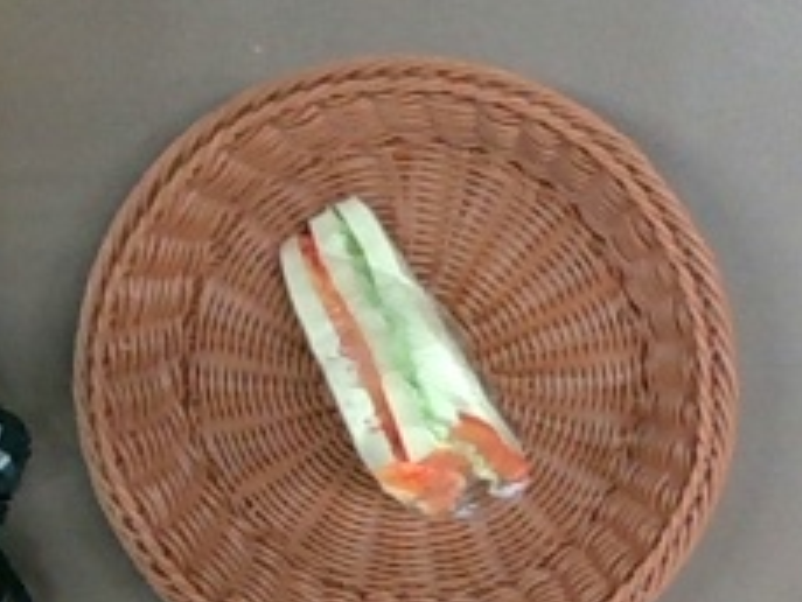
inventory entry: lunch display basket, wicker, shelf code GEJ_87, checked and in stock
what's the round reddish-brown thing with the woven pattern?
it's a wicker basket.
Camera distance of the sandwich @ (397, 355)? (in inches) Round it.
22 inches
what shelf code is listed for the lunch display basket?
the shelf code listed is GEJ_87.
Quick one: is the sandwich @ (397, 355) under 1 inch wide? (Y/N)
N
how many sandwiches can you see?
there is one sandwich.
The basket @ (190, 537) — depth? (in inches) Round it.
25 inches
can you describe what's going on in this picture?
a wrapped sandwich with green and orange-red fillings is lying in a round, reddish-brown woven basket. the basket sits on a plain grey surface, and part of something black shows at the left edge.
